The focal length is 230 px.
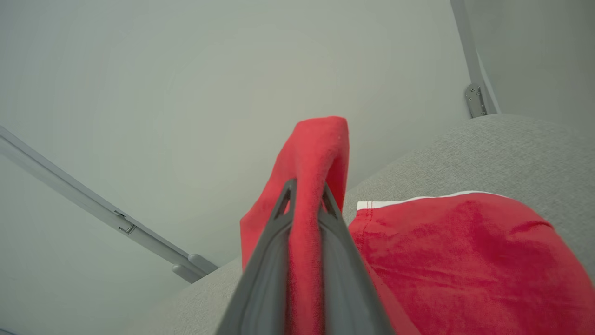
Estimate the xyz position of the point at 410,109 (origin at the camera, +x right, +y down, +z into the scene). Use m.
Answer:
(0.267, -0.134, 0.531)

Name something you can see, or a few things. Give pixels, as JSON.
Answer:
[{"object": "grey cushion", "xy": [512, 144]}]

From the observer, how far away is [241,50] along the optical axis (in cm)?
43.9

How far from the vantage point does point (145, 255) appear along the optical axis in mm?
701

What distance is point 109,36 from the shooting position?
0.39m

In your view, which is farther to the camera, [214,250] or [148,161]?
[214,250]

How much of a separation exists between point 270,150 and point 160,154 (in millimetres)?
257

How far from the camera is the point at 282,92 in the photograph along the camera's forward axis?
0.49 metres

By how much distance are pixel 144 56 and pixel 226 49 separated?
6.00 inches

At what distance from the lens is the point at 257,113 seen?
0.51m

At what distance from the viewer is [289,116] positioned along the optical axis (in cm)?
51.5

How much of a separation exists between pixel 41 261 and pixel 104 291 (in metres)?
0.21

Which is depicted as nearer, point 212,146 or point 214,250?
point 212,146

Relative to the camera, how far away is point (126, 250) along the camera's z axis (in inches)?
26.82

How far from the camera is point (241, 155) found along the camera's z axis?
557 millimetres

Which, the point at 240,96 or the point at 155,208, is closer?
the point at 240,96

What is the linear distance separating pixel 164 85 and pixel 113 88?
0.10m

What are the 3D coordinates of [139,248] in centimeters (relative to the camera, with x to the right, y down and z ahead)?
(-47.3, 24.5, 68.2)
